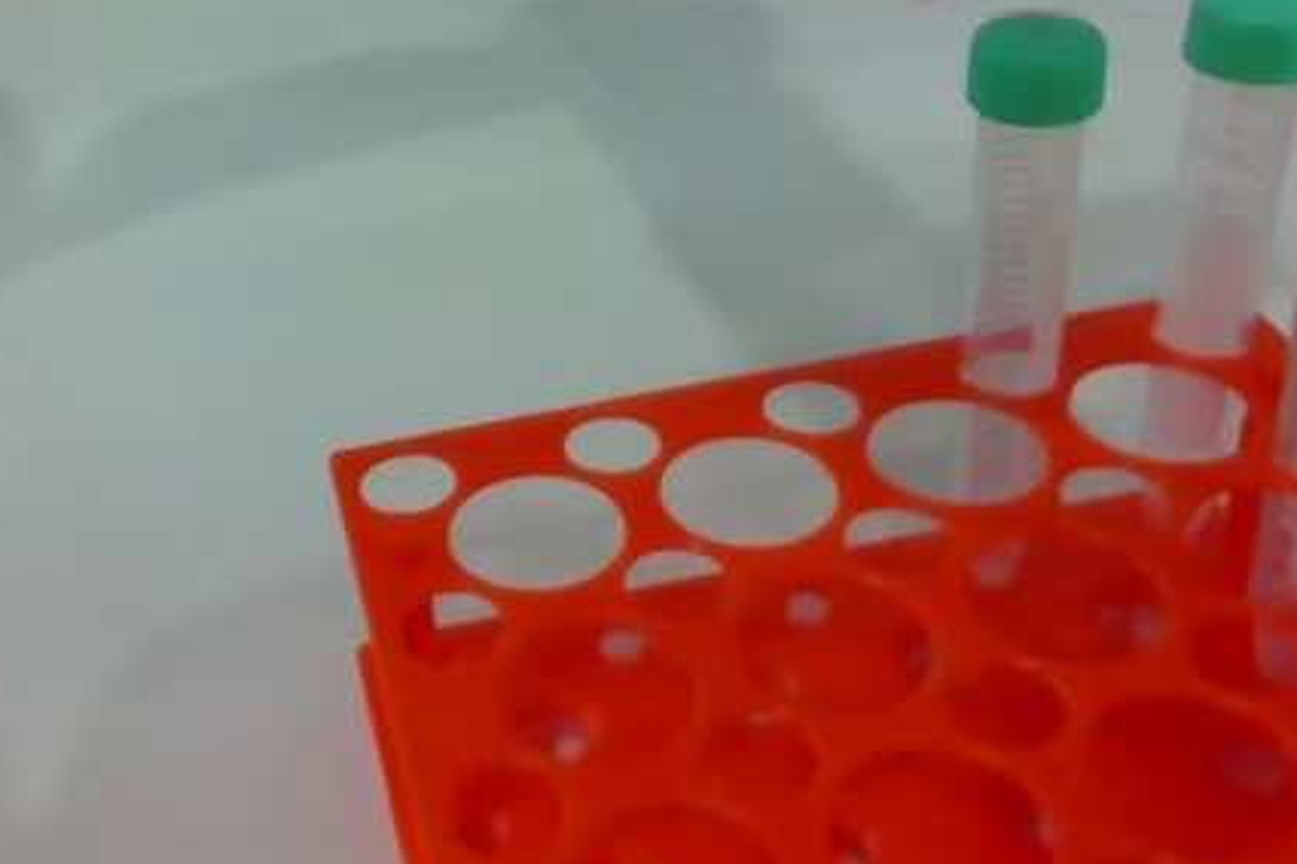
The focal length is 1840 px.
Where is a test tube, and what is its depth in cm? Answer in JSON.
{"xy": [1036, 65], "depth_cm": 28.8}
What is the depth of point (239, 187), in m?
0.54
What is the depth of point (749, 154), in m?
0.53
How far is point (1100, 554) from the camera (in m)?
0.30
